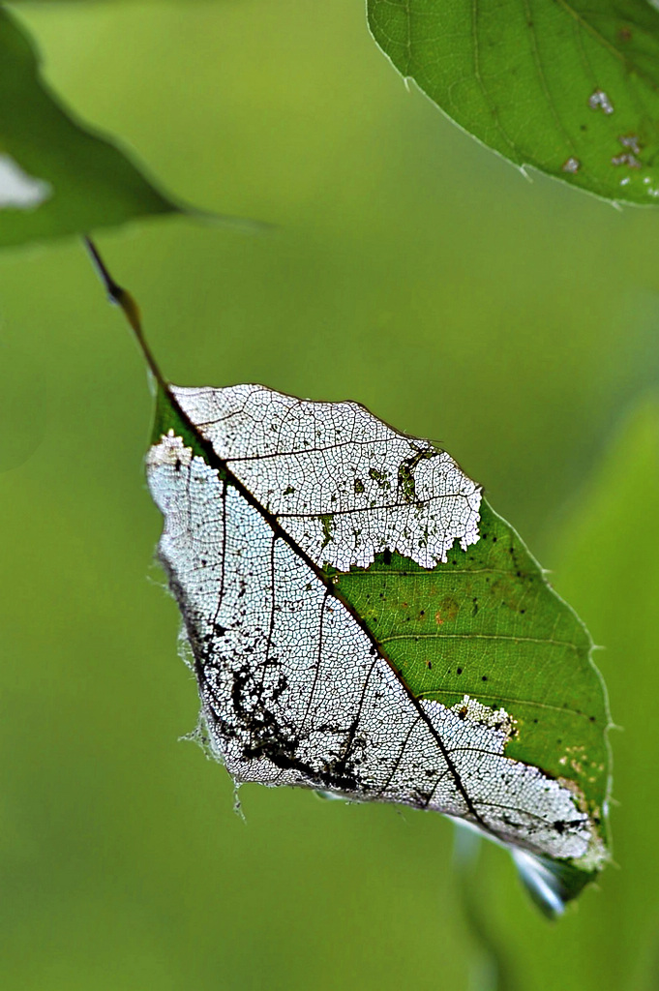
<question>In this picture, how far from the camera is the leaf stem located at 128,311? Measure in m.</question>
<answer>0.164 m</answer>
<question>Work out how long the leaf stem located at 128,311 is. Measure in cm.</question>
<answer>2.2 cm</answer>
